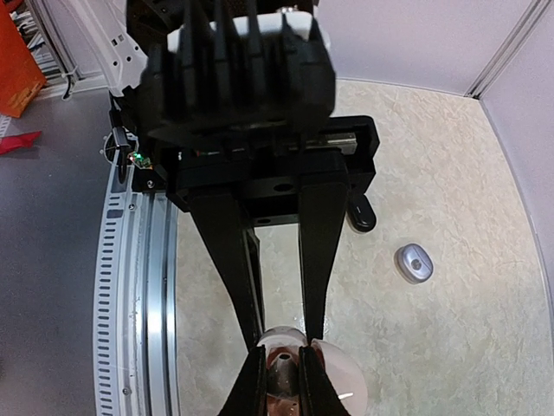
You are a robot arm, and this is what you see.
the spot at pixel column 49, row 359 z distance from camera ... 0.312 m
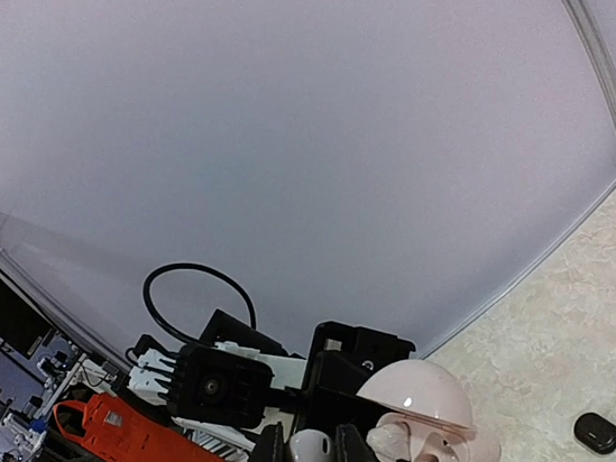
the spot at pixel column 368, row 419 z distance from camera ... 0.190 m
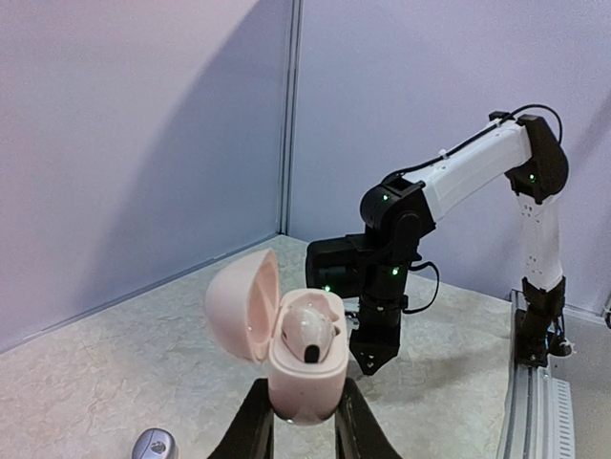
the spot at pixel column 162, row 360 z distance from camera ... 0.454 m
